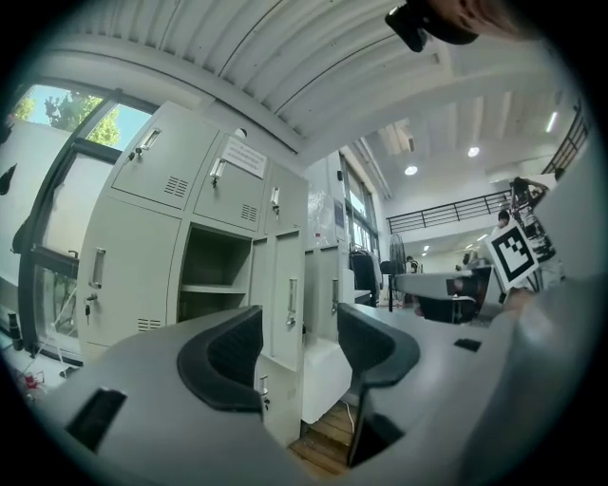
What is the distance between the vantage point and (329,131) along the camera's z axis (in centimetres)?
133.4

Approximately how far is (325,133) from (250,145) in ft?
3.792

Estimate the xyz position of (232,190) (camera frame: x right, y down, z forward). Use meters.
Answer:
(-0.284, -0.199, 0.525)

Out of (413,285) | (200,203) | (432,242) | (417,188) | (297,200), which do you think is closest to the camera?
(413,285)

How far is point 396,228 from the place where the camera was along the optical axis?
578.5cm

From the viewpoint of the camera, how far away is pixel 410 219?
533.3 cm

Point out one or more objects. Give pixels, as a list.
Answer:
- railed gallery [446,215]

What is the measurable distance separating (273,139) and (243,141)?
1031mm

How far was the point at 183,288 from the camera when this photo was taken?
0.373 m

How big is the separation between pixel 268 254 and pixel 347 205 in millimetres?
3118

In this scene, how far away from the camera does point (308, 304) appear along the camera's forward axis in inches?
25.97

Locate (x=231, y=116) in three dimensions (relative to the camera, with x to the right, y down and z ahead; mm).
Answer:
(-672, -1160, 1009)

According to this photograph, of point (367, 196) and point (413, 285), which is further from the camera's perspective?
point (367, 196)

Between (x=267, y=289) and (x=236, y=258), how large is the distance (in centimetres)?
34.1

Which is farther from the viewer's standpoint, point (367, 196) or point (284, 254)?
point (367, 196)

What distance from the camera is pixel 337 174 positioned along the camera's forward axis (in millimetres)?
2504

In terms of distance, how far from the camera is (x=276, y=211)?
686 mm

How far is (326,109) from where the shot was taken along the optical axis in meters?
1.214
